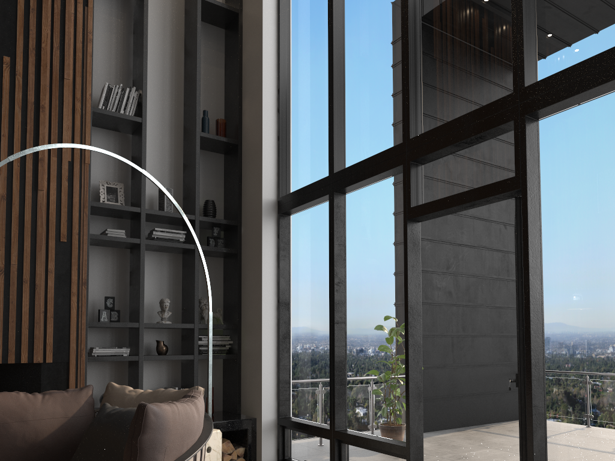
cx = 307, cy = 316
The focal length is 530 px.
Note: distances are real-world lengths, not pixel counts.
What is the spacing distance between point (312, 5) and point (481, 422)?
18.2 ft

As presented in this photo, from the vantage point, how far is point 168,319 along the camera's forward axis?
5.11 m

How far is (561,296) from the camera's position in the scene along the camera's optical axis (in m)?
2.72

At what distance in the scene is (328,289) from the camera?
174 inches

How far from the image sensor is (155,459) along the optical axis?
2.37 metres

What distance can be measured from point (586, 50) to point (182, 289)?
3807 millimetres

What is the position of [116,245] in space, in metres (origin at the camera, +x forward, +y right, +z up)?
(4.73, -1.72, 0.64)

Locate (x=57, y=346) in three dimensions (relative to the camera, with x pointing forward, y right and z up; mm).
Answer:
(4116, -1954, -235)

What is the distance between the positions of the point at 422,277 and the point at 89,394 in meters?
4.63

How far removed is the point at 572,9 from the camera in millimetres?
2711

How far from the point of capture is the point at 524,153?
2802 millimetres

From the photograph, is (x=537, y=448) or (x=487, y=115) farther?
(x=487, y=115)

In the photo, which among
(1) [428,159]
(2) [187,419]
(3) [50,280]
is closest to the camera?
(2) [187,419]

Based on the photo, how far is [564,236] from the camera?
271 centimetres

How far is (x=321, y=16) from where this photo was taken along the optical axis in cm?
462

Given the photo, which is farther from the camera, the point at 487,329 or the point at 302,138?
the point at 487,329

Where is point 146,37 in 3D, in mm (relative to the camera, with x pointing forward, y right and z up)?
(4772, -1458, 2530)

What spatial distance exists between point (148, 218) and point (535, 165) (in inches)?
134

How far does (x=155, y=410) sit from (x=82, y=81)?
3.26 metres

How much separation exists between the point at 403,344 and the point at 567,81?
183 centimetres

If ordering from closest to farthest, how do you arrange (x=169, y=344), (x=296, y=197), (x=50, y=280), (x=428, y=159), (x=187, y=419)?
1. (x=187, y=419)
2. (x=428, y=159)
3. (x=50, y=280)
4. (x=296, y=197)
5. (x=169, y=344)

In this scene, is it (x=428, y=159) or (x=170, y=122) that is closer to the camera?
(x=428, y=159)

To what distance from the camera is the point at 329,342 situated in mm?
4221
